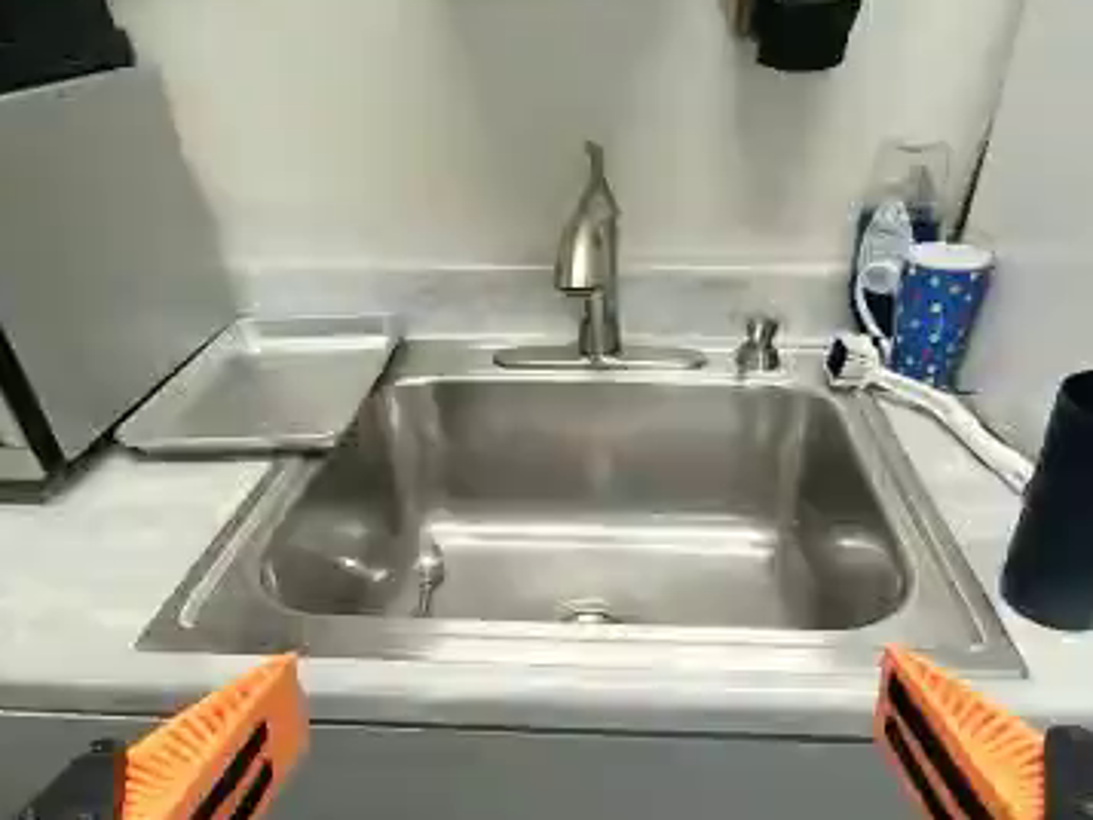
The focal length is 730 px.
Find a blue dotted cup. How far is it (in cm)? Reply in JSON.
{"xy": [944, 273], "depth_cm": 75.4}
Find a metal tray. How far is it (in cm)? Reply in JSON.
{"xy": [286, 380], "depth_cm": 87.9}
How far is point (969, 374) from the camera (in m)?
0.814
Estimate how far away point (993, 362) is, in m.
0.761
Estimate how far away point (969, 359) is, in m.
0.817
